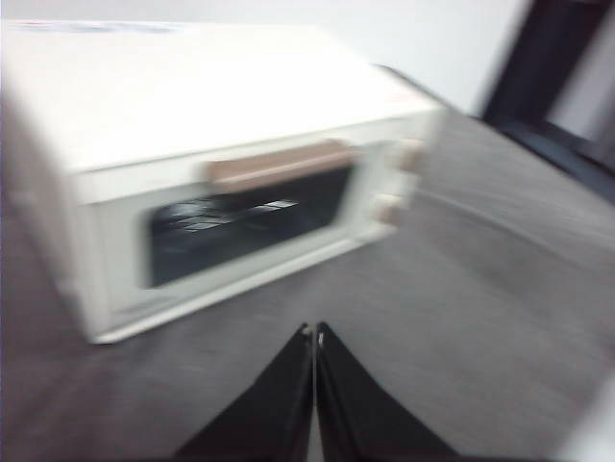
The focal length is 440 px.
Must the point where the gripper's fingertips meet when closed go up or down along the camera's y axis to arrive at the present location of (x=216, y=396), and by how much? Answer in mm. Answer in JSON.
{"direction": "down", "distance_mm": 113}

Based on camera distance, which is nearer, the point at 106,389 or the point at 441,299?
the point at 106,389

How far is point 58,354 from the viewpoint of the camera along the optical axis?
1.215ft

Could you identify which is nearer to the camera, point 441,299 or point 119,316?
point 119,316

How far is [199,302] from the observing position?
414mm

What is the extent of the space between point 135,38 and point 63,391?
30.4 cm

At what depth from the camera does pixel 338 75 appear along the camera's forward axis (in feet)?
1.46

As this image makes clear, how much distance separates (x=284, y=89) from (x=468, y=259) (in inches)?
14.79

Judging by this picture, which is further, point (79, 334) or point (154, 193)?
point (79, 334)

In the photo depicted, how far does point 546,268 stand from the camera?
25.69 inches

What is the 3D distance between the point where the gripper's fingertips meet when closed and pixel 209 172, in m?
0.20

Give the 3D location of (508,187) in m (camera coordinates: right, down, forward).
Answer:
(0.361, -0.083, 0.816)

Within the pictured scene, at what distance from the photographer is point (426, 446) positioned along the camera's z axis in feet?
0.22

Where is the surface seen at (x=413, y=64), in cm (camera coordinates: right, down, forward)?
(28.9, -49.0, 128.2)

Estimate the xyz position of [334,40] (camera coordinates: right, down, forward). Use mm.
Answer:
(24, -226, 520)

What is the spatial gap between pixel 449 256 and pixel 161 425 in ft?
1.39

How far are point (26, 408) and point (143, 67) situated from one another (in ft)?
0.92

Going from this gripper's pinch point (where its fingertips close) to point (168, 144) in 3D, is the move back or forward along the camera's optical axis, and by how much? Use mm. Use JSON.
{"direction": "forward", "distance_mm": 159}

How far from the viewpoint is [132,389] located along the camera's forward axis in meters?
0.36

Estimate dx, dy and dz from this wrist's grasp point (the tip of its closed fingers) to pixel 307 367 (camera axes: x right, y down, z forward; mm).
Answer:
(-2, 0, -27)

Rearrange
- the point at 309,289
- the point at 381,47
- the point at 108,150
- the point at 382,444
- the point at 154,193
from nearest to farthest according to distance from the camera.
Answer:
1. the point at 382,444
2. the point at 108,150
3. the point at 154,193
4. the point at 309,289
5. the point at 381,47

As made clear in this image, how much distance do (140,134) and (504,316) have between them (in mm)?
471

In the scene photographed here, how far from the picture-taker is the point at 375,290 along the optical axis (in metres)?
0.53

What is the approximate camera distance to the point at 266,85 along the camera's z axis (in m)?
0.39

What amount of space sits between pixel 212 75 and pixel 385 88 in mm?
177

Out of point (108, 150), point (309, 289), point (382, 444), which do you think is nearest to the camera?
point (382, 444)

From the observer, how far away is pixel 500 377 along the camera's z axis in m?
0.47
